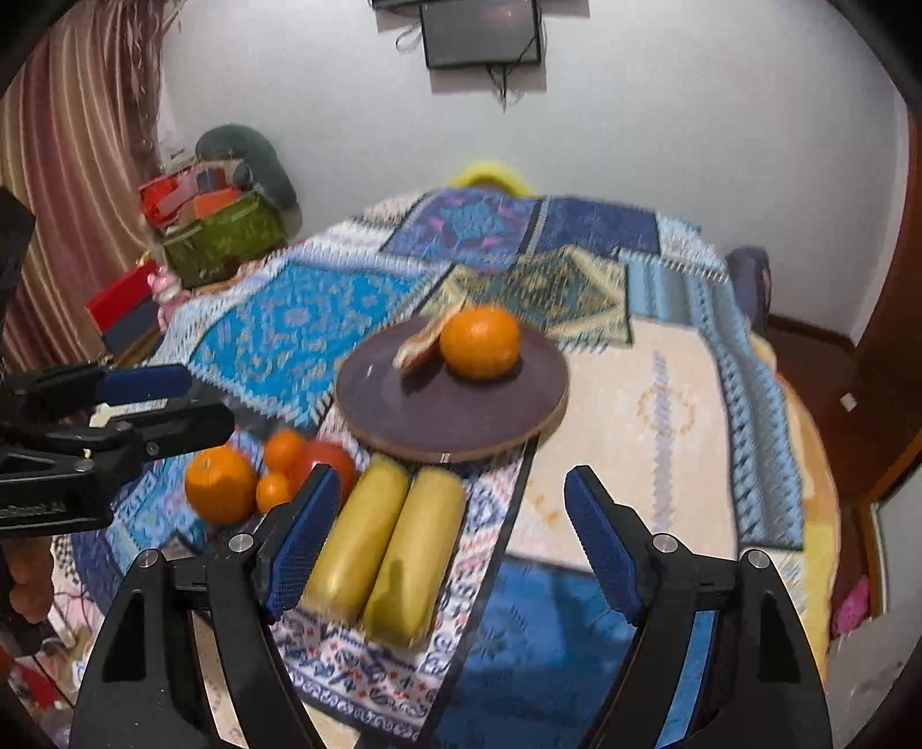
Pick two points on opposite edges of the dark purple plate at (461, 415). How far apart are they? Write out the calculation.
True size ≈ 18.4 cm
Edge pixels: (335, 383), (563, 403)
Size in pixels = √((563 - 335)² + (403 - 383)²) = 229 px
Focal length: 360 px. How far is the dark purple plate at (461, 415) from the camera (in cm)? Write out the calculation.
Depth = focal length · true size / size in pixels = 360 · 18.4 / 229 = 28.9 cm
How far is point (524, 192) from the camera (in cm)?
119.2
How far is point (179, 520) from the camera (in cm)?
21.6
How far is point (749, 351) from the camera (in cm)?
31.7
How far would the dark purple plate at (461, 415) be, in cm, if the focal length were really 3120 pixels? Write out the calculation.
Depth = focal length · true size / size in pixels = 3120 · 18.4 / 229 = 250.7 cm
